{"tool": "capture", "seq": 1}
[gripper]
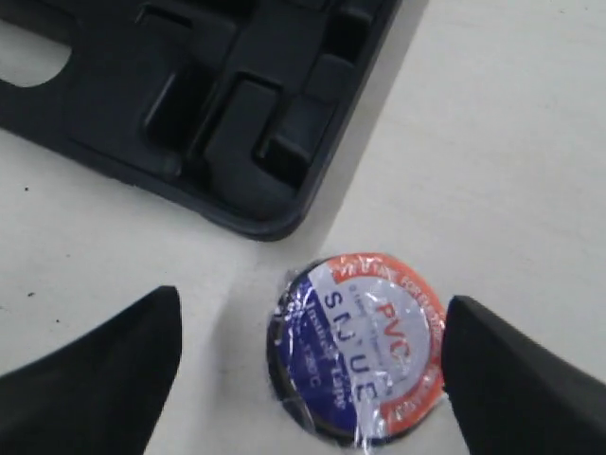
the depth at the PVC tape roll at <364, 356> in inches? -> Roughly 4.7 inches
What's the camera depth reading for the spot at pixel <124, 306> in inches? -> Roughly 5.8 inches
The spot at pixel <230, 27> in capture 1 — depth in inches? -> Roughly 5.7 inches
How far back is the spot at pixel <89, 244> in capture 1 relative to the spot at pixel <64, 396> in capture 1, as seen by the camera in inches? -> Roughly 3.5 inches
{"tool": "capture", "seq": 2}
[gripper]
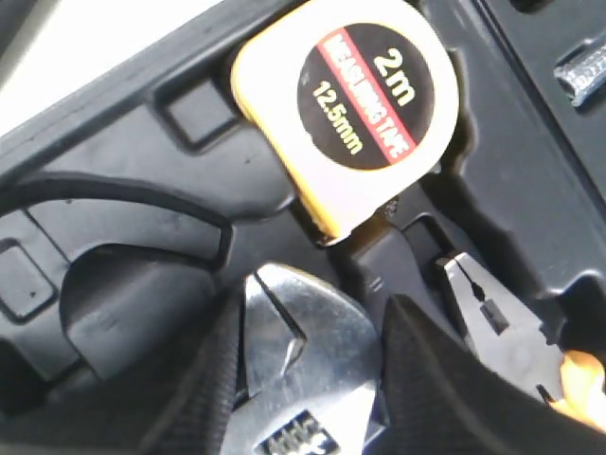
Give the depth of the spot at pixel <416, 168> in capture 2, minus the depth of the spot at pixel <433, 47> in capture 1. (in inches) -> -1.5 inches
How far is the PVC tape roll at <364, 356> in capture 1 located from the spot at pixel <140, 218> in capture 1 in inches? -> Roughly 3.4 inches
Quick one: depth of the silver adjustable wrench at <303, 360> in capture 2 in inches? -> Roughly 4.5 inches
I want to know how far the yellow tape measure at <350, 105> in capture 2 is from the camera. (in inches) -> Roughly 4.9 inches
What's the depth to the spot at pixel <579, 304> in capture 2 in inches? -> Roughly 6.0 inches
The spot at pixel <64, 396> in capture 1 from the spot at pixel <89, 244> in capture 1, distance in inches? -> Roughly 3.8 inches
